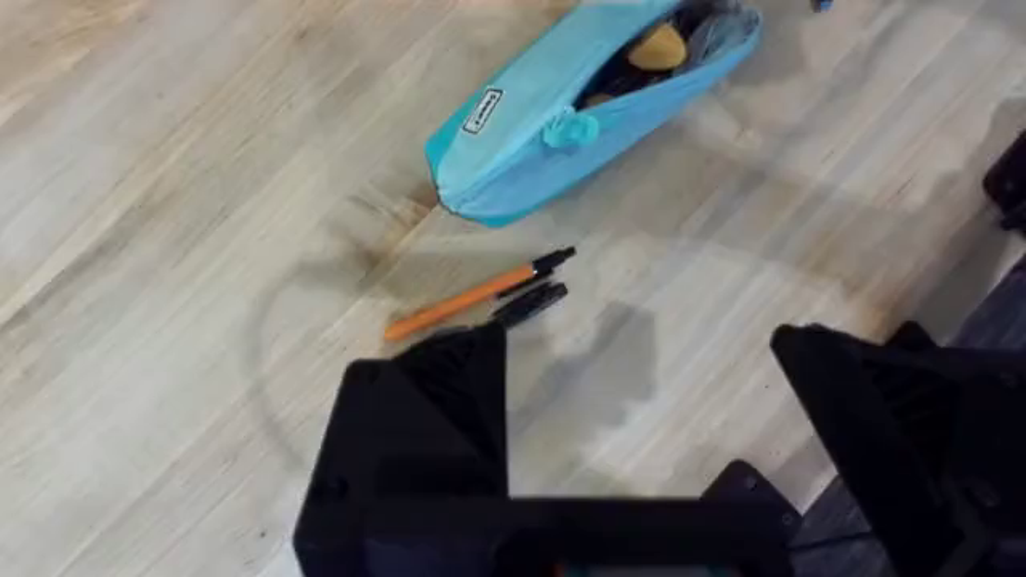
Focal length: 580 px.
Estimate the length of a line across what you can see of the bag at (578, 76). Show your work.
Real span: about 8.6 cm
Endpoints: (547, 32), (627, 146)
Span in the image = sqrt((627 - 547)^2 + (146 - 32)^2) = 139 px
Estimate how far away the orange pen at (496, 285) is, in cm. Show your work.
Real span: about 14.5 cm
Endpoints: (385, 335), (574, 251)
Span in the image = sqrt((574 - 385)^2 + (335 - 251)^2) = 207 px
Distance = focal length * real span / span in the image = 580 * 14.5 / 207 = 40.6 cm
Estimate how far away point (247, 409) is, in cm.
38.9
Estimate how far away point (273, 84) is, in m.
0.396
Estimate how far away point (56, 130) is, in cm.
37.7
